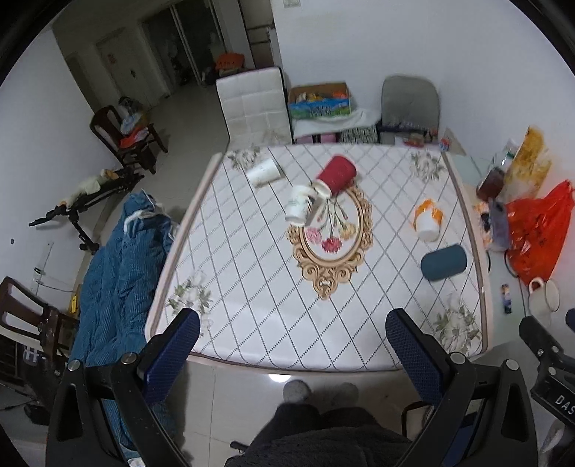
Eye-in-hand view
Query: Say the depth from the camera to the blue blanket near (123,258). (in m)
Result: 0.937
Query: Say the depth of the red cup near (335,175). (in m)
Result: 0.615
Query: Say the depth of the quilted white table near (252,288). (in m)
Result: 0.554
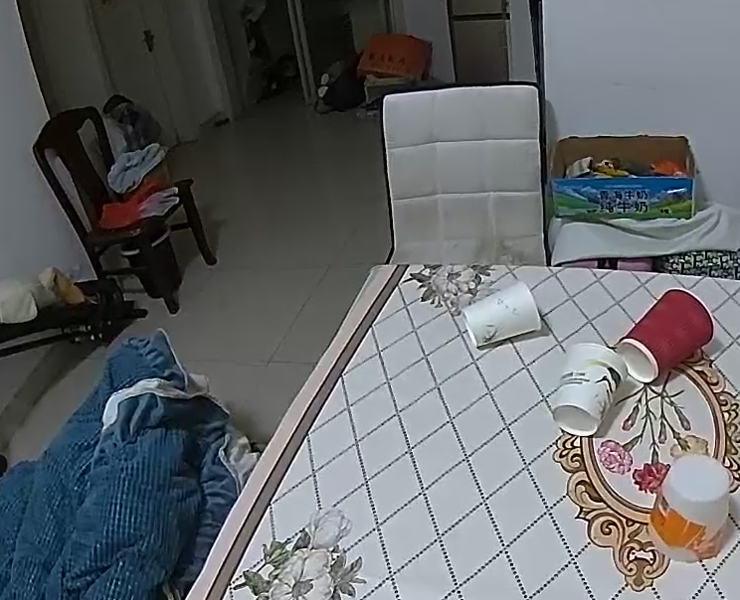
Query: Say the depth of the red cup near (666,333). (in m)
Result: 0.699
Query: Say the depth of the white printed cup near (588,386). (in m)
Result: 0.672
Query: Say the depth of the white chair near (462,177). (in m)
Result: 1.625
